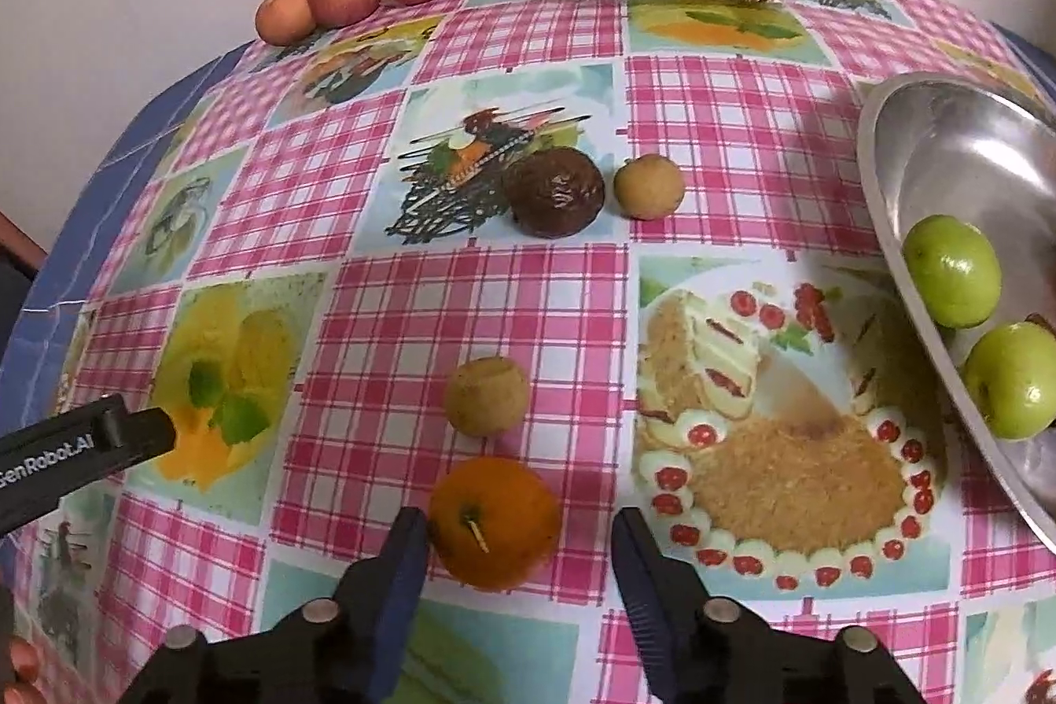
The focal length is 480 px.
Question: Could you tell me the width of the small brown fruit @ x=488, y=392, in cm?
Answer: approx. 2.6 cm

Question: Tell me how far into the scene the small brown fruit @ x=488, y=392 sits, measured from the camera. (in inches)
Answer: approx. 5.5 in

